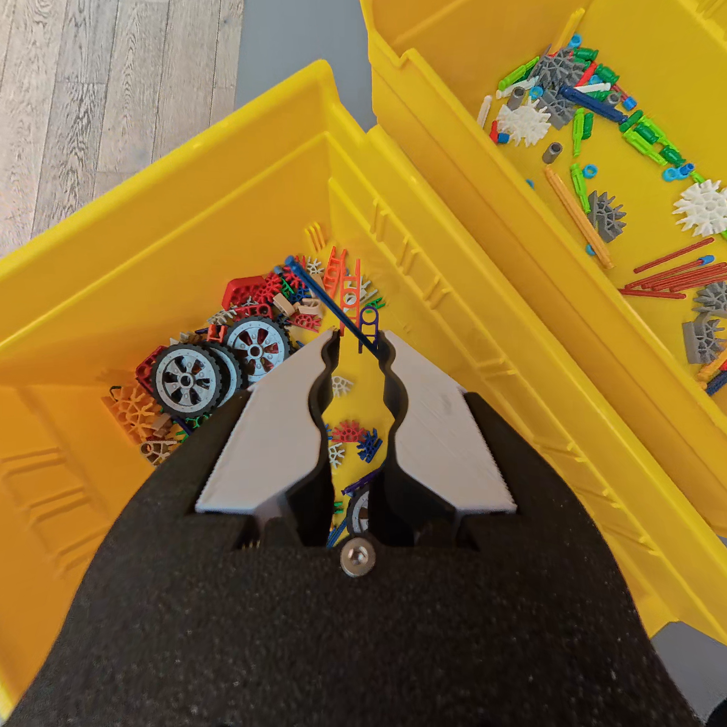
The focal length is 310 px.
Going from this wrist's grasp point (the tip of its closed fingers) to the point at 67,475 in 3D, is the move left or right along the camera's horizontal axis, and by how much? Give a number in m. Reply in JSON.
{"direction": "left", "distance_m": 0.143}

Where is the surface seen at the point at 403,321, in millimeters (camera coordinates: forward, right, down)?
(206, 27, -28)

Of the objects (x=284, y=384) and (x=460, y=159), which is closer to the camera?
(x=284, y=384)

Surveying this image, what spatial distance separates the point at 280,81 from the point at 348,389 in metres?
0.24

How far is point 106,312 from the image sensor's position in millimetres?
150

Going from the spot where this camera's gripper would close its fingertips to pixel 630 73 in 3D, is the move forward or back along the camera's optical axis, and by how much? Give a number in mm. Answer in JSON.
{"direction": "forward", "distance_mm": 67}

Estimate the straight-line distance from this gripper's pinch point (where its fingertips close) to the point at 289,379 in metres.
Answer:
0.06

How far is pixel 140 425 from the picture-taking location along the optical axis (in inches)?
7.44

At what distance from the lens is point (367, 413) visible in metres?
0.20

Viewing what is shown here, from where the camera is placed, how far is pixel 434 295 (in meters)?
0.15

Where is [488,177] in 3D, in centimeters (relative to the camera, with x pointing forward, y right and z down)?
(12.9, 5.3, -7.9)

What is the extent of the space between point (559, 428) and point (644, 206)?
0.20 meters

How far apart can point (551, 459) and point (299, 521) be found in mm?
138

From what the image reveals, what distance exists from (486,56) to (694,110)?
14.8 centimetres

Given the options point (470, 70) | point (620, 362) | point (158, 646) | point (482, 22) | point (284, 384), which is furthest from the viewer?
point (470, 70)

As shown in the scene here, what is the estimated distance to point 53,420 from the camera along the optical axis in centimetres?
15.7

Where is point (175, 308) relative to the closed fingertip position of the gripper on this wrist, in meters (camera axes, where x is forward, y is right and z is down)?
(0.025, -0.109, -0.018)

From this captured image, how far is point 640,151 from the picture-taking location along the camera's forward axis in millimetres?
223

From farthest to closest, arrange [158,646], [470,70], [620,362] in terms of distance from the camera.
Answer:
[470,70]
[620,362]
[158,646]

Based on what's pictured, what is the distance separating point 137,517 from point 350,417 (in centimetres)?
14.5

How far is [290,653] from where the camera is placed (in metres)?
0.04

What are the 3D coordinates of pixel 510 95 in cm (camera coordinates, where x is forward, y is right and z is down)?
(21.6, 10.4, -19.0)

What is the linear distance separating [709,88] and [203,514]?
354mm

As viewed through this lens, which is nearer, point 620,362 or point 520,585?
point 520,585

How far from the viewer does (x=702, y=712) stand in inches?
7.41

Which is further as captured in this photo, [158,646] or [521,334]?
[521,334]

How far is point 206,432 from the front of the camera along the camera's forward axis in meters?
0.08
